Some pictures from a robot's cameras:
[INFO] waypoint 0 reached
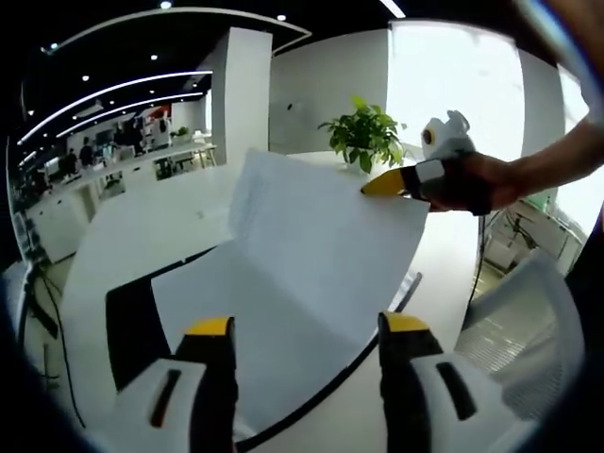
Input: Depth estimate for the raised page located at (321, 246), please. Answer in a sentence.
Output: The camera is 0.24 m from the raised page located at (321, 246).
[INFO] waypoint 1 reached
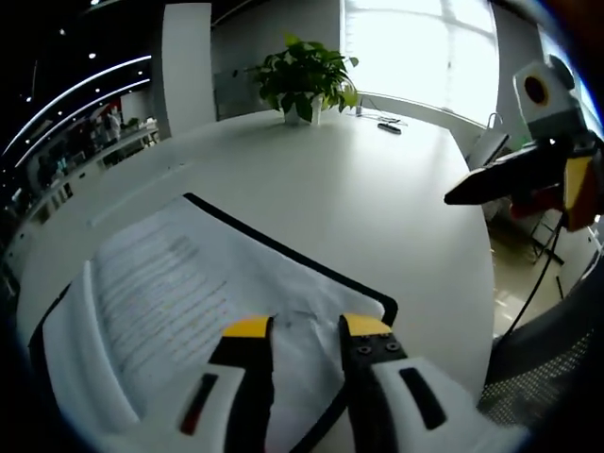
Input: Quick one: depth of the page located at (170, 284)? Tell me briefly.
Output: Somewhere near 0.13 m.
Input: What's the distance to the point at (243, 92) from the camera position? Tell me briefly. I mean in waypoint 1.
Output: Estimated at 2.48 m.
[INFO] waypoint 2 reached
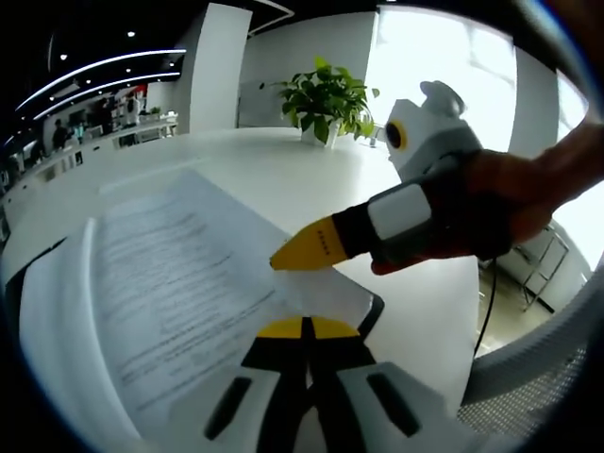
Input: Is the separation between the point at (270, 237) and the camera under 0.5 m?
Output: Yes.
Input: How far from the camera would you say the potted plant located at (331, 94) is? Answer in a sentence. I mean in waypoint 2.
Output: It's 0.54 m away.
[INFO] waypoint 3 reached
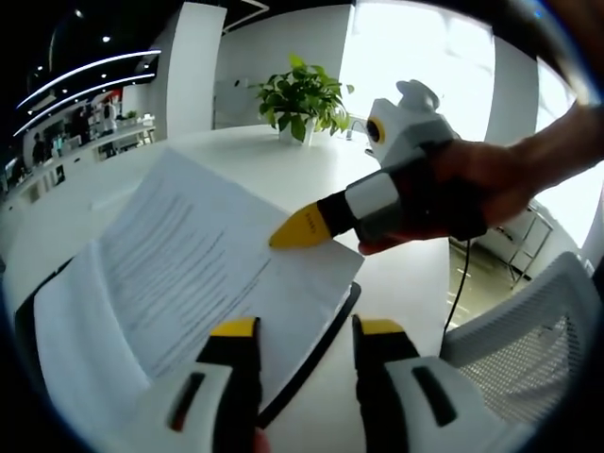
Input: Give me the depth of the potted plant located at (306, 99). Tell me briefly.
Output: 0.54 m.
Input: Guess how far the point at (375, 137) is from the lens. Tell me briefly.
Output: 0.16 m from the camera.
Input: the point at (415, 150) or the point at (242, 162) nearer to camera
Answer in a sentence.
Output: That would be the point at (415, 150).
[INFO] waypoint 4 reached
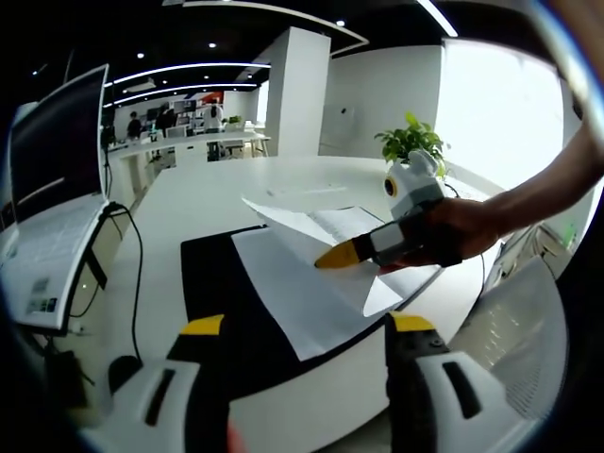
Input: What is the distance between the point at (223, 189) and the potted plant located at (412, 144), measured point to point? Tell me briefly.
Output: About 0.86 m, straight-line.
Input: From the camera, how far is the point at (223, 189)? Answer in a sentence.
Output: I'd estimate 0.62 m.
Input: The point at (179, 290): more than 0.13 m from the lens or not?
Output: Yes.
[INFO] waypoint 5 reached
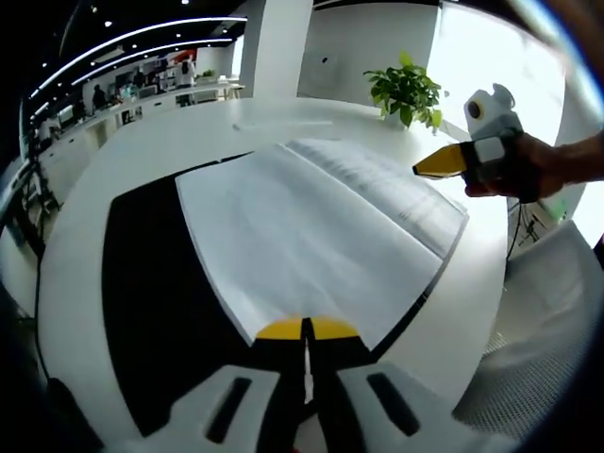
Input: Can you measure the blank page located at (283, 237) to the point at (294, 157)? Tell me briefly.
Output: ~0.16 m
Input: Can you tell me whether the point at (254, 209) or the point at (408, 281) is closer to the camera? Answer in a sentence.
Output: The point at (408, 281) is closer.
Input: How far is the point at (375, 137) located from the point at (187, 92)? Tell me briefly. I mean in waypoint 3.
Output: Looks like 2.88 m.
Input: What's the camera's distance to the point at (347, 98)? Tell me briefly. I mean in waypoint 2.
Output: Estimated at 0.57 m.
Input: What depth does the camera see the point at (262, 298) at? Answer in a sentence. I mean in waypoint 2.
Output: Its depth is about 0.13 m.
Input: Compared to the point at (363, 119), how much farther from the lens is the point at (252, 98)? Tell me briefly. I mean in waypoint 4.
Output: Roughly 3.34 m.
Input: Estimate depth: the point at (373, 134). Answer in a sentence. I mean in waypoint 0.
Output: That's 0.74 m.
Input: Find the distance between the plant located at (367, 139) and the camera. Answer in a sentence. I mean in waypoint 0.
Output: Its depth is about 0.76 m.
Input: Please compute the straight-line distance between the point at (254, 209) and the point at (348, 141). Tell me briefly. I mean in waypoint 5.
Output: Roughly 0.32 m in a straight line.
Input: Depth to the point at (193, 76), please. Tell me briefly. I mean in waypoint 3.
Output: Roughly 1.75 m from the viewpoint.
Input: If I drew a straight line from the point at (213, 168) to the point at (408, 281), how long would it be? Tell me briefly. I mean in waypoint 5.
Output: Best guess: 0.28 m.
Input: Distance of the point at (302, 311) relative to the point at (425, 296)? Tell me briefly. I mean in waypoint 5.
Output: ~0.11 m
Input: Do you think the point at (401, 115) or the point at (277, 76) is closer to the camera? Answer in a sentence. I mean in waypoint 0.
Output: Pretty sure it's the point at (401, 115).
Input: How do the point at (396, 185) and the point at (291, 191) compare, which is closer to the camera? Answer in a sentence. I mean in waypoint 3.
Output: It's the point at (396, 185).
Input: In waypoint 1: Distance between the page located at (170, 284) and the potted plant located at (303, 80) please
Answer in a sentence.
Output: They're about 0.63 m apart.
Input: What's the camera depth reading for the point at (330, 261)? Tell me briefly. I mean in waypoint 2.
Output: Approximately 0.12 m.
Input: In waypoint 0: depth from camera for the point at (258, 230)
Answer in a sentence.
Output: It's roughly 0.32 m from the lens.
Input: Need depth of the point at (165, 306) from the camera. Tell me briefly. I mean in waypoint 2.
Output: About 0.10 m from the camera.
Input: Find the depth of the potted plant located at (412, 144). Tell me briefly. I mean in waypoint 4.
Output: Close to 0.81 m.
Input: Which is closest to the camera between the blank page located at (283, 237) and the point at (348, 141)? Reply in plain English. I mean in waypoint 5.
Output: The blank page located at (283, 237), by the look of it.
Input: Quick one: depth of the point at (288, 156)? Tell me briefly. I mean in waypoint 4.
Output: Estimated at 1.17 m.
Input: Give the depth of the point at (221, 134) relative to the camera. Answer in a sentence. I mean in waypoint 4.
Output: It's about 2.57 m away.
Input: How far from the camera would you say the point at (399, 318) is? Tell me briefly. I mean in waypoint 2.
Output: Estimated at 0.14 m.
